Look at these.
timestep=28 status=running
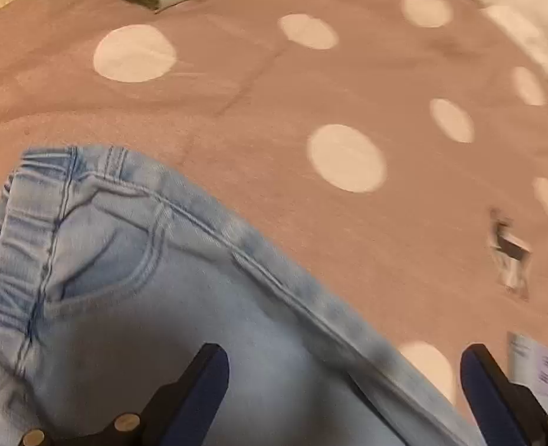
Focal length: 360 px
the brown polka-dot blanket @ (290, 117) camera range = 28cm
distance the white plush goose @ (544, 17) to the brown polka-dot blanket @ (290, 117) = 61cm
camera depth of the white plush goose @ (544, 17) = 47cm
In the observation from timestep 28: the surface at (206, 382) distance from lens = 9cm
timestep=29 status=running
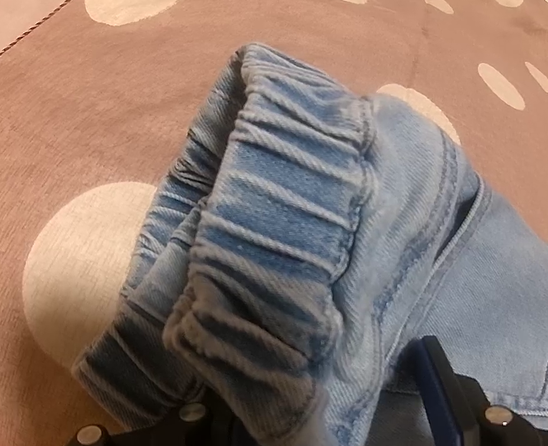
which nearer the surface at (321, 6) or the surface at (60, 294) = the surface at (60, 294)
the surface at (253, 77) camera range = 9cm
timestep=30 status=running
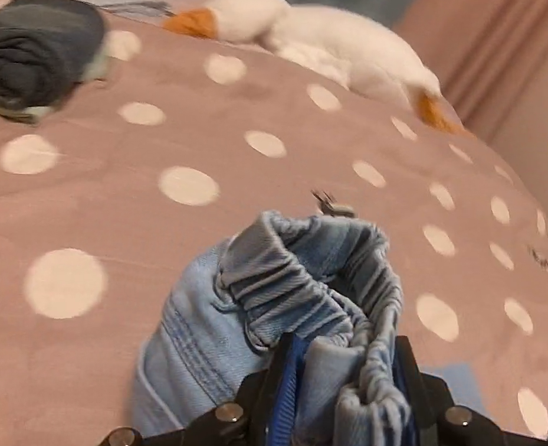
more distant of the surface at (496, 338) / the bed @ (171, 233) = the surface at (496, 338)
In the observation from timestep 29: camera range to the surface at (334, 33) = 22cm
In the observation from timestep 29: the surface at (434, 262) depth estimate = 11cm
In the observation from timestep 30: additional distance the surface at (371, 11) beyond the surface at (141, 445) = 113cm
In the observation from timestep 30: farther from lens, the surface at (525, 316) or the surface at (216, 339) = the surface at (525, 316)
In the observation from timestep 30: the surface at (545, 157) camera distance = 121cm
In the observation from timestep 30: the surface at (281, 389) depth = 8cm
